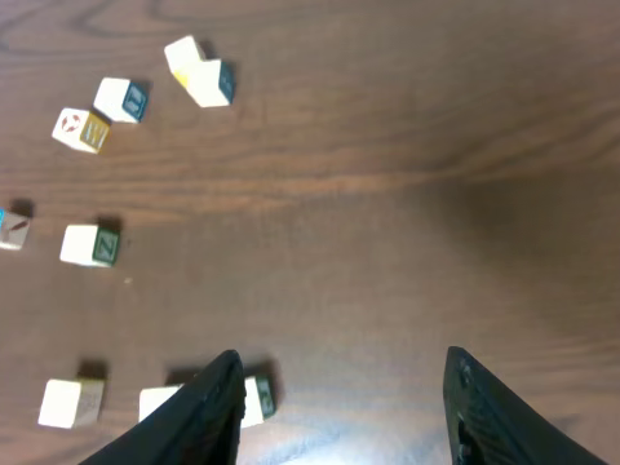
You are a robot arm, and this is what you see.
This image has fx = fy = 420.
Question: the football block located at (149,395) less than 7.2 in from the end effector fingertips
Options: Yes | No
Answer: No

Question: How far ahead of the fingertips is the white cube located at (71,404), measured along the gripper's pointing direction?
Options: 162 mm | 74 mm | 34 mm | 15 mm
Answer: 162 mm

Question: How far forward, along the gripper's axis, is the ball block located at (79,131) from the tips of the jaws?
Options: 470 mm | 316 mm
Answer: 316 mm

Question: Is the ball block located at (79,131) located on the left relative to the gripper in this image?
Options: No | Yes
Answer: Yes

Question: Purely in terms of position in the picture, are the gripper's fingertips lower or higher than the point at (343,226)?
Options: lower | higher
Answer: lower

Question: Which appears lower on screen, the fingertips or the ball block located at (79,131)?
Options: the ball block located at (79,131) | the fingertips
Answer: the fingertips

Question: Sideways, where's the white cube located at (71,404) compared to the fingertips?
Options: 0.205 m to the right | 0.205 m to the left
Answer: 0.205 m to the left

